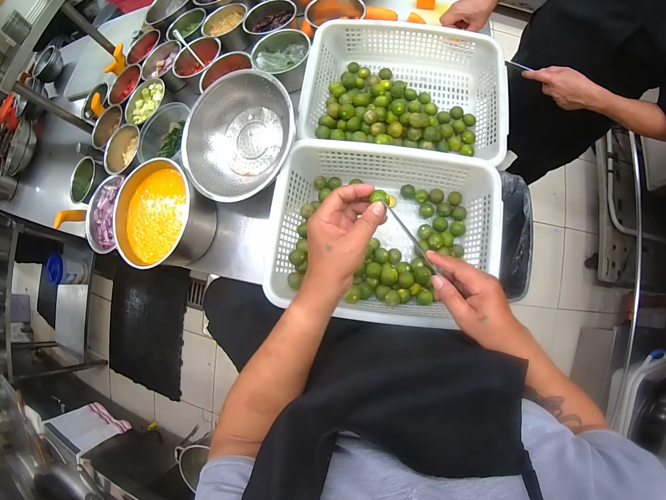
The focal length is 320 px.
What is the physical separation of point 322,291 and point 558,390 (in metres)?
0.319

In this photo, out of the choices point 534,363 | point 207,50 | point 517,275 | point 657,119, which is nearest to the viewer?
point 534,363

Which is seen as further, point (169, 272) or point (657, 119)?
point (169, 272)

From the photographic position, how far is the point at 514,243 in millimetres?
891

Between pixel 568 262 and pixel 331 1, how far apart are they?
4.846ft

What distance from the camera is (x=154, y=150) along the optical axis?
0.640 metres

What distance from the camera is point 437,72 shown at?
55.2 centimetres

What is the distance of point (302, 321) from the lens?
35.8 cm

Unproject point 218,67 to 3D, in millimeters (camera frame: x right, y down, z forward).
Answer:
(-251, -376, 561)

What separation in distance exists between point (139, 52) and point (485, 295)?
3.292ft

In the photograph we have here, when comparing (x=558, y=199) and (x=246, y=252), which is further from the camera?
(x=558, y=199)

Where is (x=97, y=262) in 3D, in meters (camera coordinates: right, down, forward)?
(-1.463, 0.088, 1.572)

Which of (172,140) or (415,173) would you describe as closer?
(415,173)

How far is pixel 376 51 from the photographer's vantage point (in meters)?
0.570

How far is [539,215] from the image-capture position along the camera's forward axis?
4.404 ft

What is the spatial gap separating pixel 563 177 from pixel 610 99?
1.143m

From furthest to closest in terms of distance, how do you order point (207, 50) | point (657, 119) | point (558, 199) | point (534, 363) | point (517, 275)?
point (558, 199) → point (517, 275) → point (207, 50) → point (657, 119) → point (534, 363)

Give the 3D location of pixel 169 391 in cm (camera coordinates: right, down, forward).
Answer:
(-90.8, 76.6, 145.4)

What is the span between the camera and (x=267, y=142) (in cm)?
56.9

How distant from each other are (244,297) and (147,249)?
21.4cm

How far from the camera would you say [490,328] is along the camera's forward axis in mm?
311

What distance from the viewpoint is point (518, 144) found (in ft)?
3.160

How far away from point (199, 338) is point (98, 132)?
1119 mm
